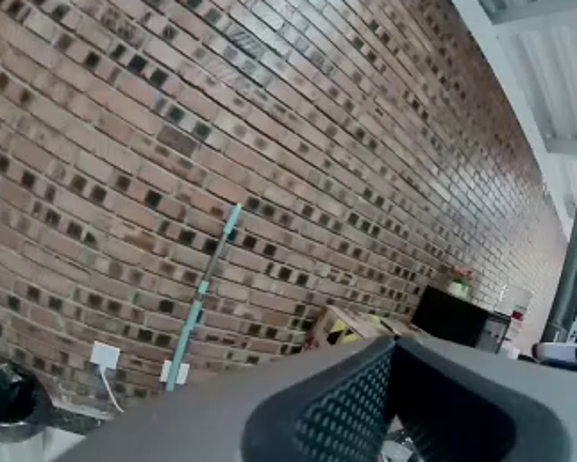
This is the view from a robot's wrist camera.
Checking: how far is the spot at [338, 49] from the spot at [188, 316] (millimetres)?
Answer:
1053 mm
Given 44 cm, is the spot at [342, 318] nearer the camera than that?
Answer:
No
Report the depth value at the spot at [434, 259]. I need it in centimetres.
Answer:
135 cm
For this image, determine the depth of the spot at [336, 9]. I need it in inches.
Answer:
33 in
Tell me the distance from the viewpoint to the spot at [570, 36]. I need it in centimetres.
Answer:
84 cm
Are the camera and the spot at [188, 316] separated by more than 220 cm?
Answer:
No
